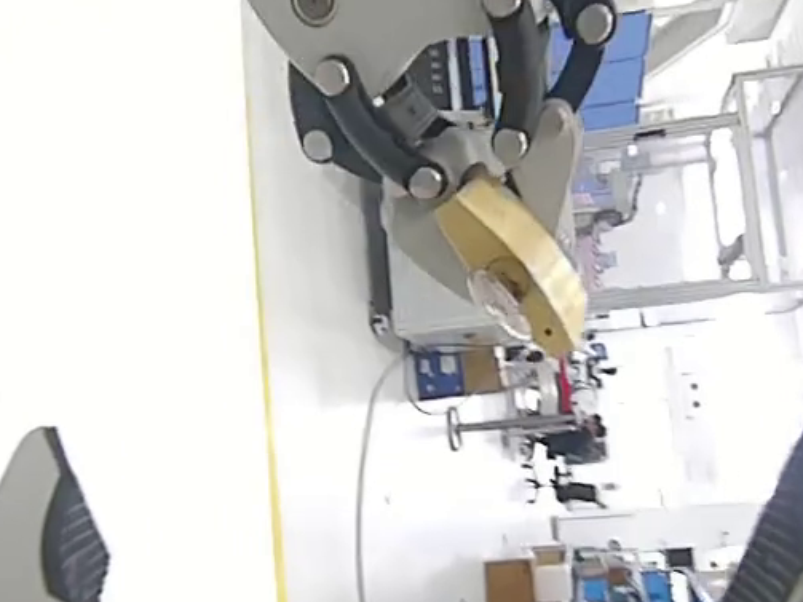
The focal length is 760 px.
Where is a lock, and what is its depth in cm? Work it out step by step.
Position in the image: (530, 259)
Endpoints: (456, 190), (580, 338)
Apparent size = sqrt((580 - 456)^2 + (338 - 190)^2) = 193 px
True size ≈ 4.8 cm
Distance = focal length * true size / apparent size = 760 * 4.8 / 193 = 18.9 cm
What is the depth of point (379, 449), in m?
3.25
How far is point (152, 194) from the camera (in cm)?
47.3
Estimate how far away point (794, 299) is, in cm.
321.3
